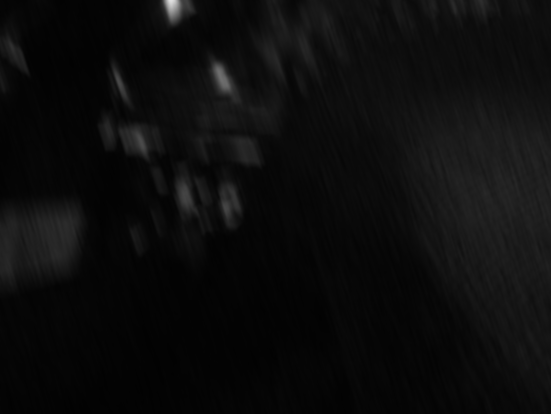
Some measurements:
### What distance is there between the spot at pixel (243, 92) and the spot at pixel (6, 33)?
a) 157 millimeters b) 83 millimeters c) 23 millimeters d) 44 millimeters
a

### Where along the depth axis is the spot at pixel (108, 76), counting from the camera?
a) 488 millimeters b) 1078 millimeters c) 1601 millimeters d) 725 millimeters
a

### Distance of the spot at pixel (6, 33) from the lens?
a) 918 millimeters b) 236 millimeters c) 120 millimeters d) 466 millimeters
d

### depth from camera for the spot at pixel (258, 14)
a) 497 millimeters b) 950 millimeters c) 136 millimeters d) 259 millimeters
a

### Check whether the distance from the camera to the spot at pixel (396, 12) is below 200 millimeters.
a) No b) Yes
a

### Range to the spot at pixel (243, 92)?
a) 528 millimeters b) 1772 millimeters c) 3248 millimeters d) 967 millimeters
a

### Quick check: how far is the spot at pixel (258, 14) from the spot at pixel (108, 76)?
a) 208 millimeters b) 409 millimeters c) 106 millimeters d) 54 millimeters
c

